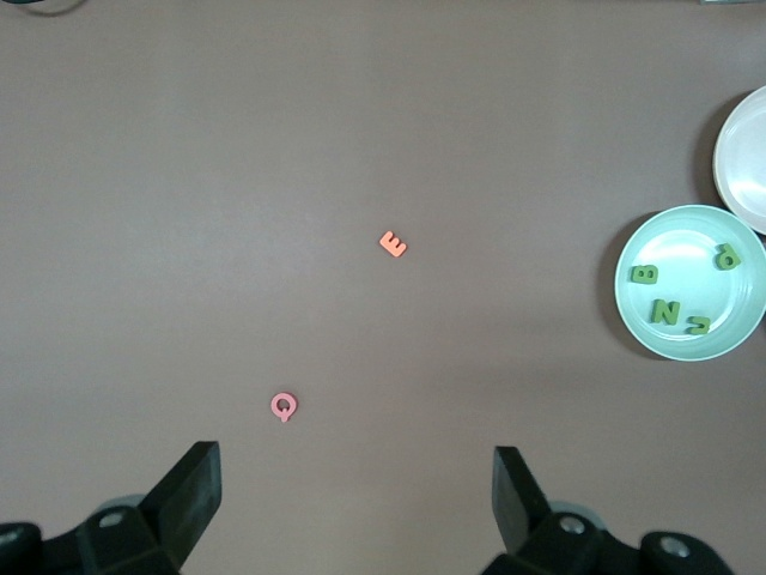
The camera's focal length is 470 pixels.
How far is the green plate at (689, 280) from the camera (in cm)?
60.1
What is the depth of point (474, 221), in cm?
60.8
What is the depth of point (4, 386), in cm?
62.1
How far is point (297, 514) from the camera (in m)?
0.626
